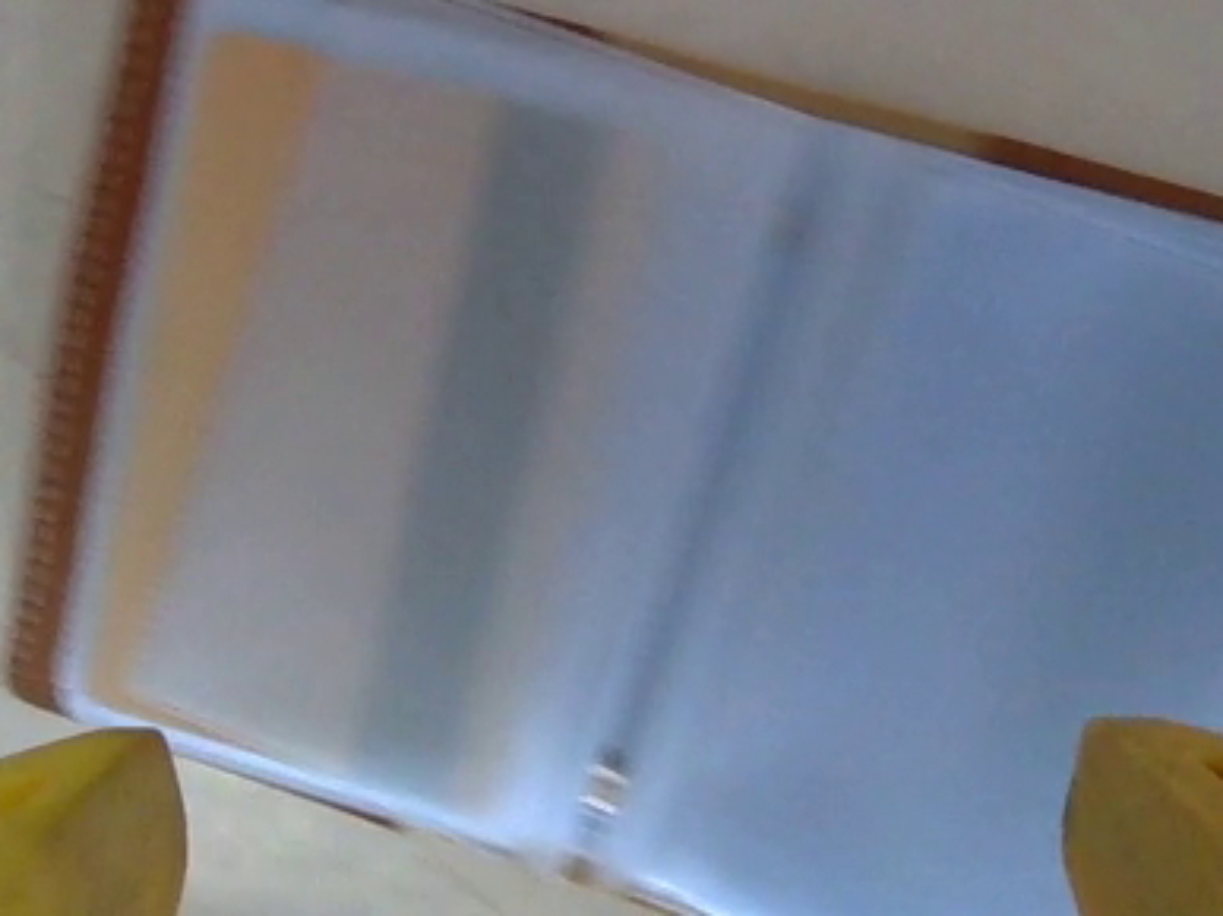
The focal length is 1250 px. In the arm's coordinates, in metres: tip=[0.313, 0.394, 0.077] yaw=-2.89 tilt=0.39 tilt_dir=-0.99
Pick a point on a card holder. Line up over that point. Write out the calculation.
Card holder: at (744, 576)
Where the gripper would land: (678, 586)
Offset right in the image ≈ 0.008 m
Offset up in the image ≈ 0.001 m
Image right, in the arm's axes = (cos(yaw), sin(yaw)) = (cos(-2.89), sin(-2.89)) = (-0.969, -0.249)
Image up, in the arm's axes = (-sin(yaw), cos(yaw)) = (0.249, -0.969)
Move = offset right × image right + offset up × image up = 0.008 × (-0.969, -0.249) + 0.001 × (0.249, -0.969) = (-0.008, -0.003) m
Target = tip + move = (0.313, 0.394) + (-0.008, -0.003) = (0.305, 0.391) m
Distance to move = √((-0.008)² + (-0.003)²) = 0.009 m
Lined up already (within 0.02 m)? 0.009 < 0.02, so yes
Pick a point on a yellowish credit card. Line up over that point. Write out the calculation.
Yellowish credit card: at (225, 358)
Where the gripper would land: (678, 586)
Offset right in the image ≈ -0.056 m
Offset up in the image ≈ 0.026 m
Image right, in the arm's axes = (cos(yaw), sin(yaw)) = (cos(-2.89), sin(-2.89)) = (-0.969, -0.249)
Image up, in the arm's axes = (-sin(yaw), cos(yaw)) = (0.249, -0.969)
Move = offset right × image right + offset up × image up = -0.056 × (-0.969, -0.249) + 0.026 × (0.249, -0.969) = (0.061, -0.011) m
Target = tip + move = (0.313, 0.394) + (0.061, -0.011) = (0.374, 0.383) m
Distance to move = √(0.061² + (-0.011)²) = 0.062 m
Lined up already (within 0.02 m)? 0.062 ≥ 0.02, so no
